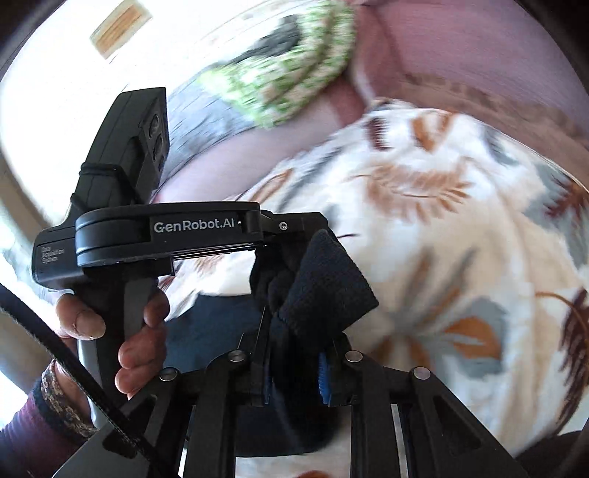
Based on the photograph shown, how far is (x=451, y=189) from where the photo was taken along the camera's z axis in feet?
0.705

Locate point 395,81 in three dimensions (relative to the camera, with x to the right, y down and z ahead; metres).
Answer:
(0.295, -0.486, 0.453)

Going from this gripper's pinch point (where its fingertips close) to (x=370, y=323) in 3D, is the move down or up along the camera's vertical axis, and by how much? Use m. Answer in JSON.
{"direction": "down", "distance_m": 0.025}

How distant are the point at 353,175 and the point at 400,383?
0.331 m

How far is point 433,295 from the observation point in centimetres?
16.0

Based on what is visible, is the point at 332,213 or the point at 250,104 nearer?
the point at 332,213

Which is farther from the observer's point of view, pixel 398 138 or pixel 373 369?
pixel 398 138

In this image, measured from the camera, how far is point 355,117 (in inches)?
21.07

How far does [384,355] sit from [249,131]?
0.616 m

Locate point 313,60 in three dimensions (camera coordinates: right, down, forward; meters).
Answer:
(0.054, -0.465, 0.396)

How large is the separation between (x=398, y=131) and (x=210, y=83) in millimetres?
529

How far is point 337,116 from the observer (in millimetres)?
532

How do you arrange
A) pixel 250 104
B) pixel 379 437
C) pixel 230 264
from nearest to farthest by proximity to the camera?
pixel 379 437 → pixel 230 264 → pixel 250 104

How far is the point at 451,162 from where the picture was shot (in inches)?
9.25

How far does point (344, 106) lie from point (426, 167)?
0.384 meters

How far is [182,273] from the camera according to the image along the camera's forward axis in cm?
49.0

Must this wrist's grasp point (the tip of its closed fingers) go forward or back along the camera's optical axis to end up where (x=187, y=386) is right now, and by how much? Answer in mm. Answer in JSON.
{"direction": "back", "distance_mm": 62}

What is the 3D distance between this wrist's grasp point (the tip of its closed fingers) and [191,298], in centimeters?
31.9

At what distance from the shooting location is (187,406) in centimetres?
6.4

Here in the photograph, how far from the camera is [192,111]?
52.3 cm

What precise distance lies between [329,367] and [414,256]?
164 mm

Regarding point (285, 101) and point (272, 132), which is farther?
point (272, 132)

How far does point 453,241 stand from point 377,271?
8.4 cm

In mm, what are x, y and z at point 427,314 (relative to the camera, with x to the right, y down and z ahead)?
(110, 50, 154)

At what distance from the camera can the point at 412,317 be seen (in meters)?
0.161

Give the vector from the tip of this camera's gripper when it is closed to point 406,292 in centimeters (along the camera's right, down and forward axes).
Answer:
(10.2, -0.1, 5.1)

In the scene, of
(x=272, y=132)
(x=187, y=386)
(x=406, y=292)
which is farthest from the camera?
(x=272, y=132)
